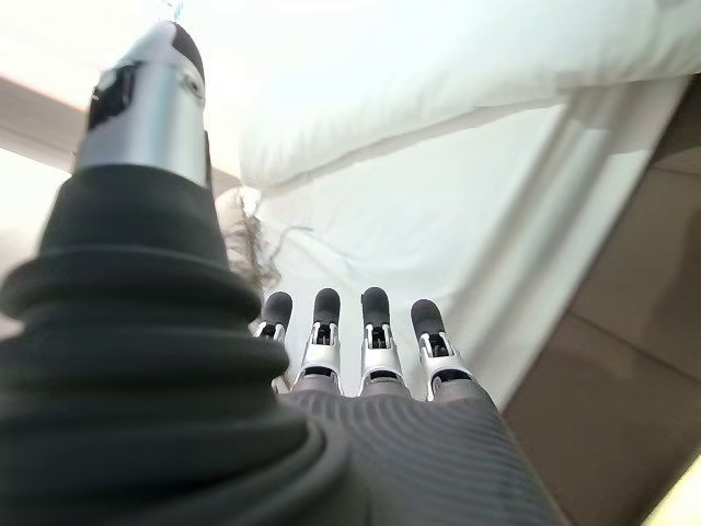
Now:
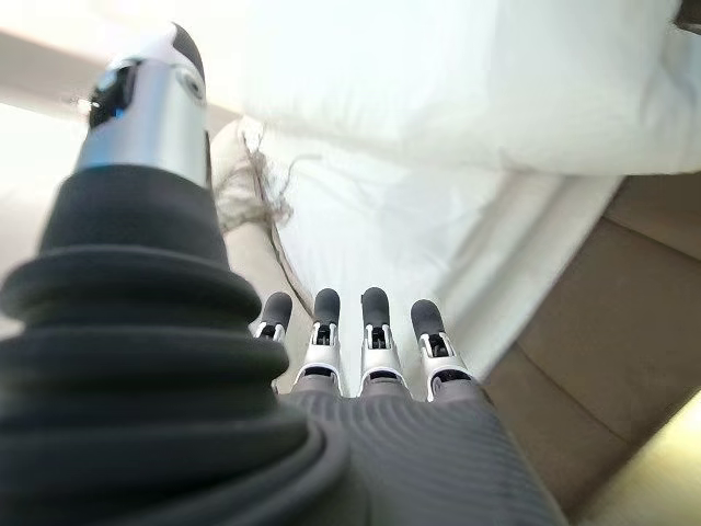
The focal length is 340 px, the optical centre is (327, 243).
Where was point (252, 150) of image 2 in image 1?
[248, 215]
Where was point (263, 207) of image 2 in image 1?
[253, 270]
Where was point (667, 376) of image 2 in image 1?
[639, 482]
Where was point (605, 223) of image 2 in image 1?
[571, 316]
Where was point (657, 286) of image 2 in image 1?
[624, 385]
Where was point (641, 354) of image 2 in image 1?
[613, 456]
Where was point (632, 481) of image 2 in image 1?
out of view
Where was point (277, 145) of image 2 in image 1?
[273, 213]
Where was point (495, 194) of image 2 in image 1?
[466, 280]
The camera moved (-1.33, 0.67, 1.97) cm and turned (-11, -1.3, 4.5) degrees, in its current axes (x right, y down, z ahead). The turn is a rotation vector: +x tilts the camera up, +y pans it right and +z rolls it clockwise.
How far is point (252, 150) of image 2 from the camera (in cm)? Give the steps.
In image 1: (248, 215)
Lens distortion: small
Corrected for the turn = (248, 215) rotated by (11, 1.3, -4.5) degrees = (249, 154)
Parallax in y = 154 − 150 = 4 px, too small to triangulate
Depth by eye ≈ 126.3 cm
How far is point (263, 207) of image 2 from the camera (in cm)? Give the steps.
In image 1: (253, 270)
Lens distortion: small
Corrected for the turn = (253, 270) rotated by (11, 1.3, -4.5) degrees = (261, 210)
Parallax in y = 210 − 207 = 3 px, too small to triangulate
Depth by eye ≈ 99.8 cm
